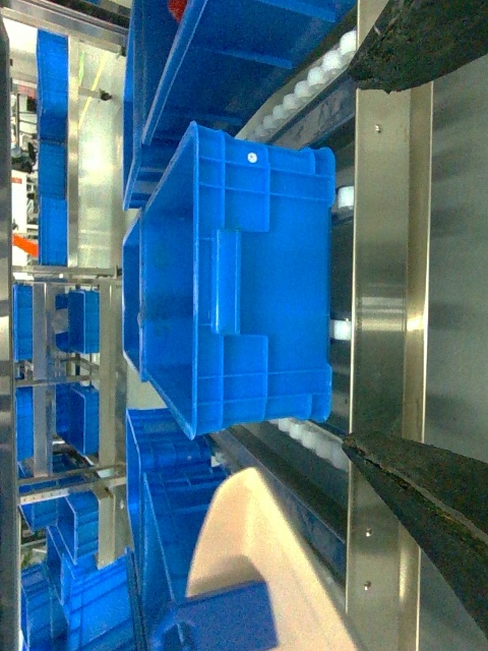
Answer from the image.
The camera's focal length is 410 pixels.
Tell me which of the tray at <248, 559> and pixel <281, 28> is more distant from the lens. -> Pixel <281, 28>
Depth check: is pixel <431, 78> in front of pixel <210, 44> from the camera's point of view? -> Yes
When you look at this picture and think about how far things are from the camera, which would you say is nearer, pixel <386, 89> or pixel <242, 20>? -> Pixel <386, 89>
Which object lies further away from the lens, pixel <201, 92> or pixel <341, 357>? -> Pixel <201, 92>
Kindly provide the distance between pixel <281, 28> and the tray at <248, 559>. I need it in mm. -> Around 572 mm
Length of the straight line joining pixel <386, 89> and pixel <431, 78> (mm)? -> Around 12 mm
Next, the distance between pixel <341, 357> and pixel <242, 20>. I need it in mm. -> Around 400 mm
